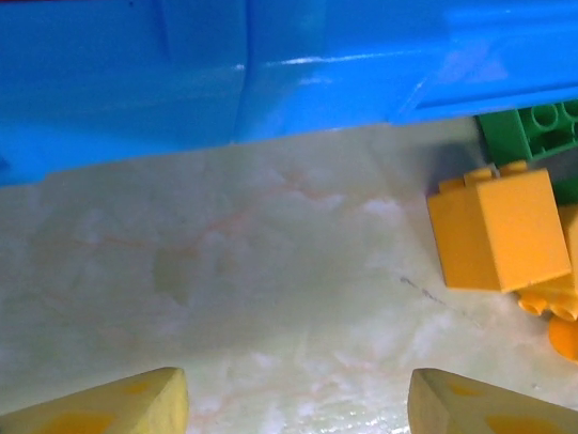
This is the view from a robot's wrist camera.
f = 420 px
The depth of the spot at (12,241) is 5 inches.
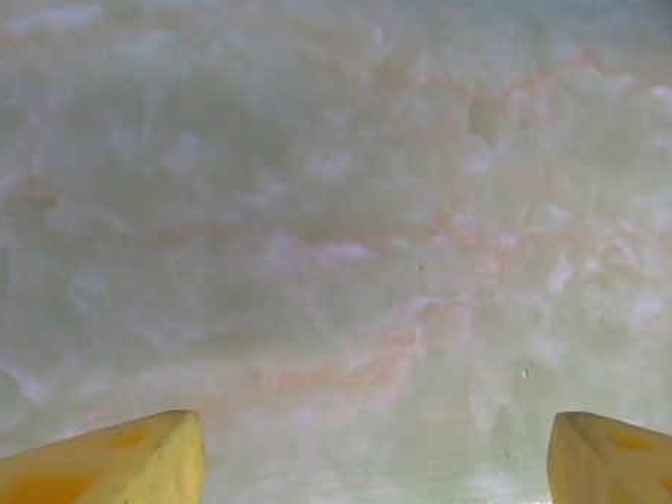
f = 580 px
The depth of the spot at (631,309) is 9 inches.
